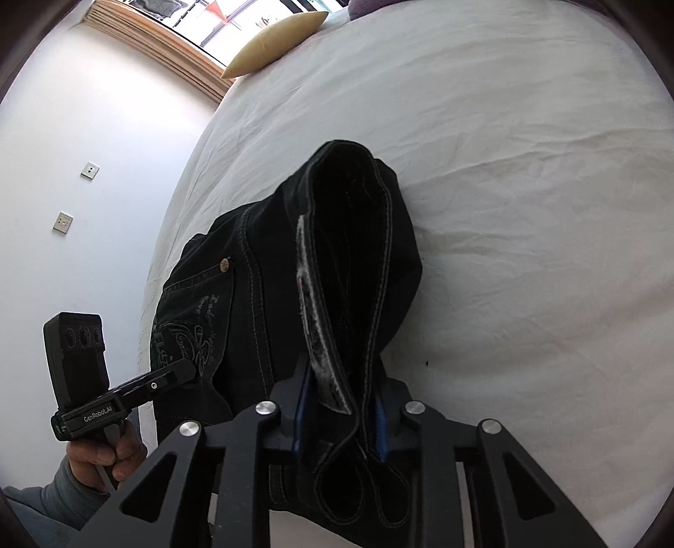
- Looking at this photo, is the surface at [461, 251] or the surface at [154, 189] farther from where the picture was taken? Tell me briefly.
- Farther: the surface at [154, 189]
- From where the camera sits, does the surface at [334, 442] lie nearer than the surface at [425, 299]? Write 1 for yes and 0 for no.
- 1
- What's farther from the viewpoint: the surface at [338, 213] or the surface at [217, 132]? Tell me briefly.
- Looks like the surface at [217, 132].
